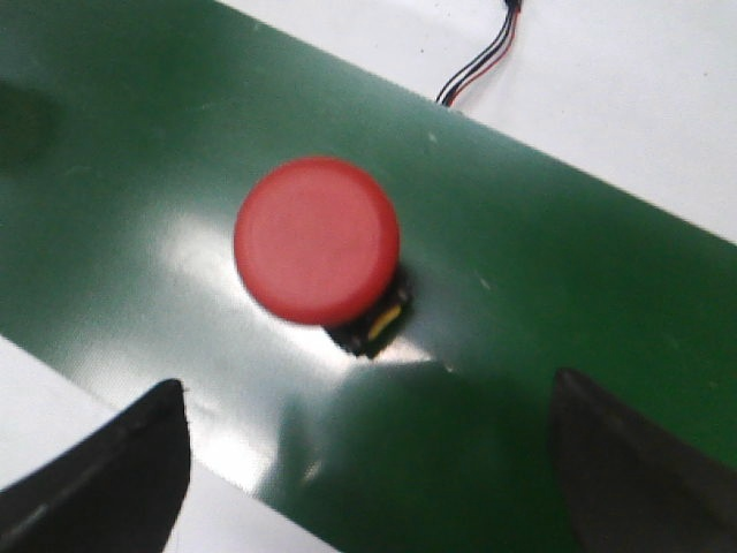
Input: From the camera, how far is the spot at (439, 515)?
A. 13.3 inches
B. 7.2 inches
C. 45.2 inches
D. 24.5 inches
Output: B
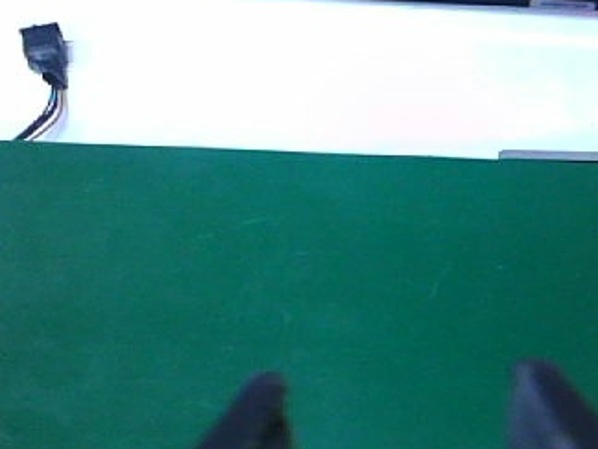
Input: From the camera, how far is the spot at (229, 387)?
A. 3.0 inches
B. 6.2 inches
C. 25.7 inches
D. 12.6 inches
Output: D
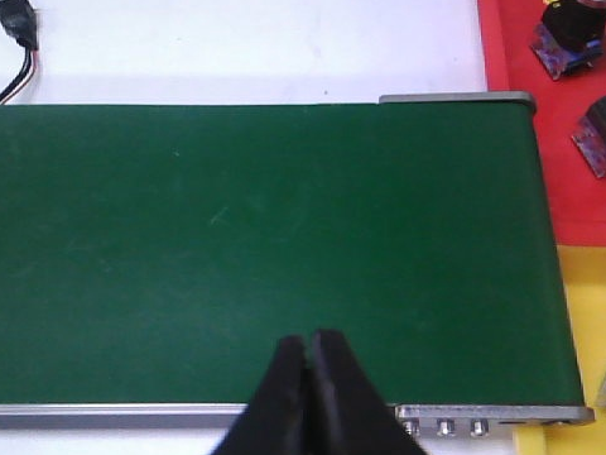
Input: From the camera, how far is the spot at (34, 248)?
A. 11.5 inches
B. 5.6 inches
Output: A
